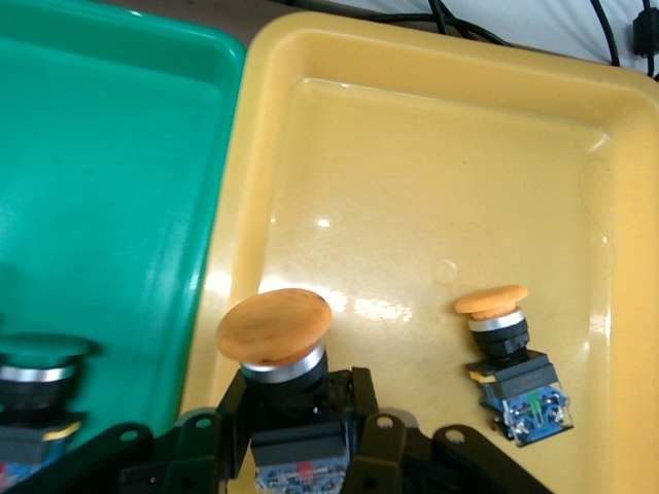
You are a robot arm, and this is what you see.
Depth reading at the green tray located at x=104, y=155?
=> About 23.3 centimeters.
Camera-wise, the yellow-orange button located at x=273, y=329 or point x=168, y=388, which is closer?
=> The yellow-orange button located at x=273, y=329.
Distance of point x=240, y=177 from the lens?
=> About 20.9 centimeters.
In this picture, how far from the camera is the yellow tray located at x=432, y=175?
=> About 25.2 centimeters.
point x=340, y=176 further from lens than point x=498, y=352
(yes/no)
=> Yes.
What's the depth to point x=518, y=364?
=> About 20.8 centimeters.
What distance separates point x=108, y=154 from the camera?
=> About 23.3 centimeters.
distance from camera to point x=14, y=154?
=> About 22.7 centimeters.
